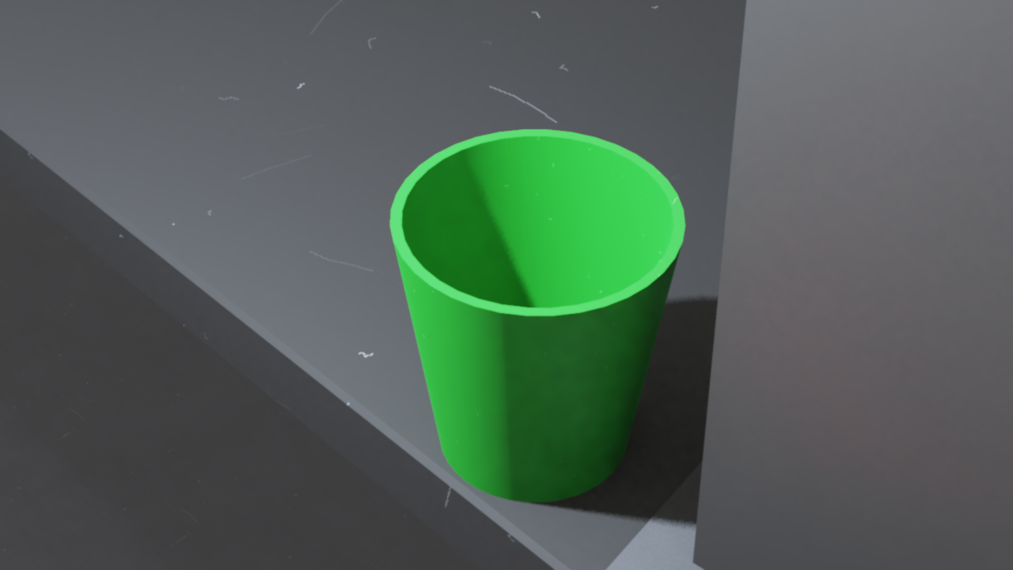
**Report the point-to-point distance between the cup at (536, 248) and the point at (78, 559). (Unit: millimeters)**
approximately 1280 millimetres

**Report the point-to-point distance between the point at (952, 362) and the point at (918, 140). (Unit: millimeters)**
approximately 58 millimetres

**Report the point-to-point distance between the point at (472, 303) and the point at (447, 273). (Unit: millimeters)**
approximately 66 millimetres

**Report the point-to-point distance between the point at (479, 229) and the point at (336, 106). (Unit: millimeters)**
approximately 158 millimetres

